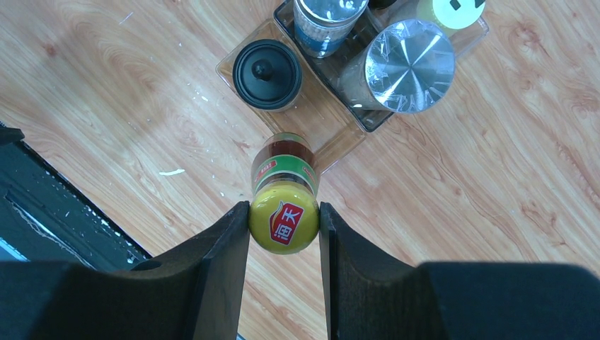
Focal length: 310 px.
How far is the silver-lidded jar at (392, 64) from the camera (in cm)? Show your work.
Actual size ≈ 6.6 cm
Endpoints: (371, 42), (431, 105)
Size in pixels = √((431 − 371)² + (105 − 42)²) = 87 px
Distance = focal length × actual size / size in pixels = 310 × 6.6 / 87 = 23.5 cm
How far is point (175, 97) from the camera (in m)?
0.38
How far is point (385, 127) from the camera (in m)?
0.39
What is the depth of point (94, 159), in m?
0.40
